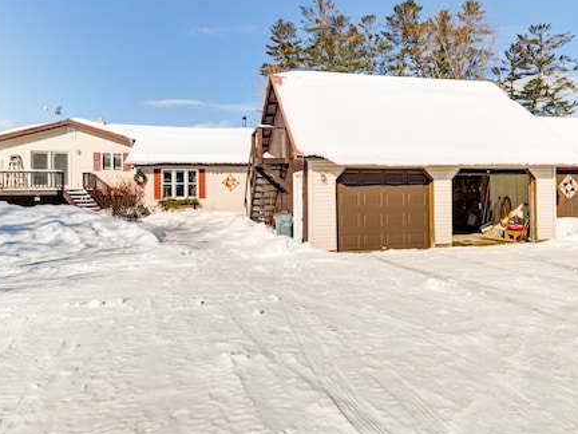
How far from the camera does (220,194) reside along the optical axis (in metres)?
22.4

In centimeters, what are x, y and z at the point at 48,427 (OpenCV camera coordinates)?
(-165, 145, 301)

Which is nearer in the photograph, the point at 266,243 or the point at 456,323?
the point at 456,323

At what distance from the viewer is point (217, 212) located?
21.8m

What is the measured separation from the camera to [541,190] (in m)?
13.7

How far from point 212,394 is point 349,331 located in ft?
6.72

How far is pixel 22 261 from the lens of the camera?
29.0 feet

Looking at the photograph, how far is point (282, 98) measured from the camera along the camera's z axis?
14.4 m

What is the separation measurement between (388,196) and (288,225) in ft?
11.5

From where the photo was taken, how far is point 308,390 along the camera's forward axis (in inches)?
137

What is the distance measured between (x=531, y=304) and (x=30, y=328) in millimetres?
6757

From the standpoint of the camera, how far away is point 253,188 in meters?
18.3

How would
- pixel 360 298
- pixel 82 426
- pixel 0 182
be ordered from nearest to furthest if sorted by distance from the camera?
pixel 82 426
pixel 360 298
pixel 0 182

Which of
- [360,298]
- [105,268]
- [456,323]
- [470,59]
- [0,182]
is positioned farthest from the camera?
[470,59]

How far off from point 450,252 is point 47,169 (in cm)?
2037

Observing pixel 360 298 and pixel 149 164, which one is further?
pixel 149 164

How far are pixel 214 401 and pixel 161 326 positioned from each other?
209 centimetres

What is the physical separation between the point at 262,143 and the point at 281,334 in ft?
44.6

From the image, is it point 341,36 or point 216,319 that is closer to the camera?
point 216,319

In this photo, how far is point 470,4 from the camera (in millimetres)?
27423

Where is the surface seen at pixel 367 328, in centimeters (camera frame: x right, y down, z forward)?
(96, 135, 507)

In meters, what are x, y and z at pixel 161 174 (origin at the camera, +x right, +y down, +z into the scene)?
(-6.62, -2.24, 21.59)

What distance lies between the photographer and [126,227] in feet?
41.4
